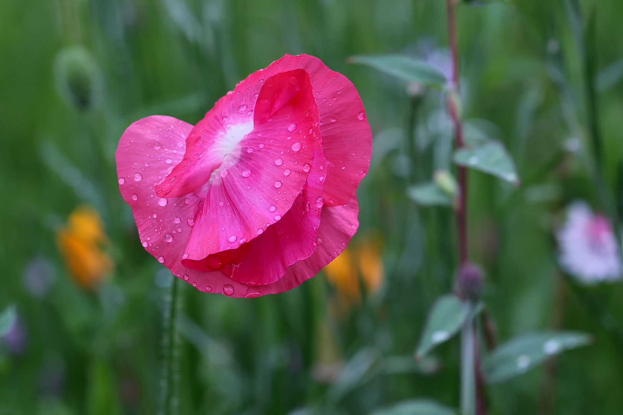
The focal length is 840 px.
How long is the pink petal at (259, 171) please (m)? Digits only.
0.047
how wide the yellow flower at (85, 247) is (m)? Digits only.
0.019
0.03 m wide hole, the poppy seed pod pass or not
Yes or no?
yes
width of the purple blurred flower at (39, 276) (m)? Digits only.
0.015
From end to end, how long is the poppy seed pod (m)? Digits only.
0.022
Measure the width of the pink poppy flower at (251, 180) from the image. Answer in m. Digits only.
0.055
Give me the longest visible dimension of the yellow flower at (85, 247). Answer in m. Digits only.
0.034
